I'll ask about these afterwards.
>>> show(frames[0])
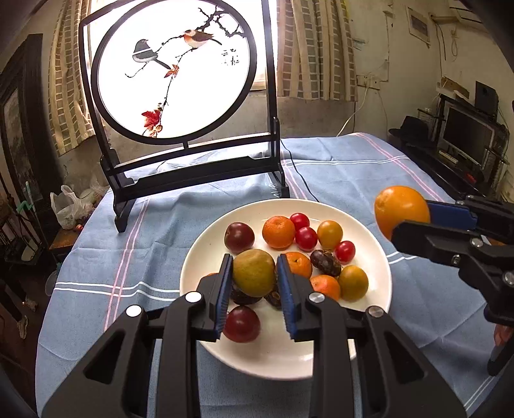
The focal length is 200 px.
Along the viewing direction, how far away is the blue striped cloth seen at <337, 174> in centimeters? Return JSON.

{"answer_cm": 43.2}

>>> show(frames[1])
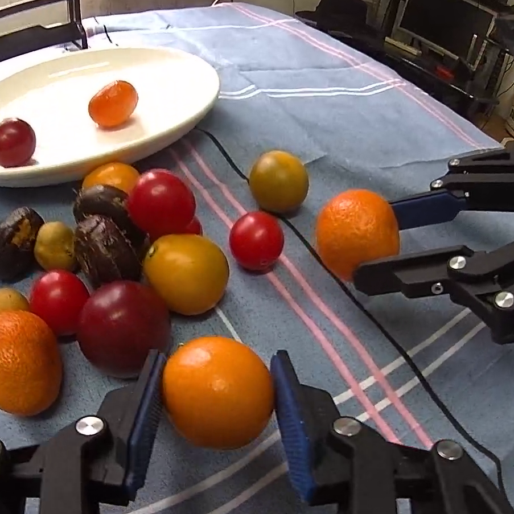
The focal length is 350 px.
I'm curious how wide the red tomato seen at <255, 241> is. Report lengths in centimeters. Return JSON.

{"answer_cm": 3.0}

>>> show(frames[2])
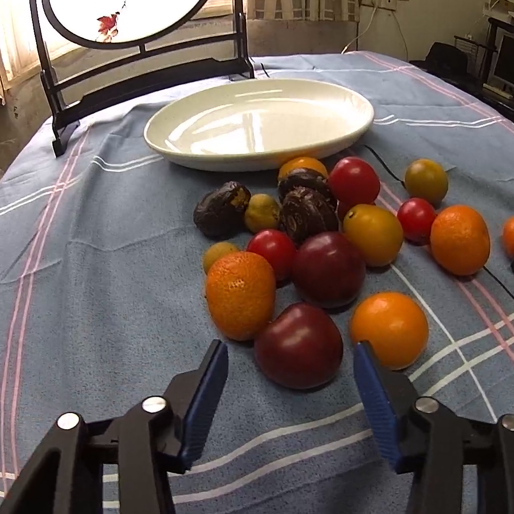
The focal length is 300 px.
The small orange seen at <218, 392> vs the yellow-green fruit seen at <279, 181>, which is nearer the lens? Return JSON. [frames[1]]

{"answer": "small orange"}

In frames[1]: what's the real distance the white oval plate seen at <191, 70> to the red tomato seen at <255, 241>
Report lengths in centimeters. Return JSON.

{"answer_cm": 23.0}

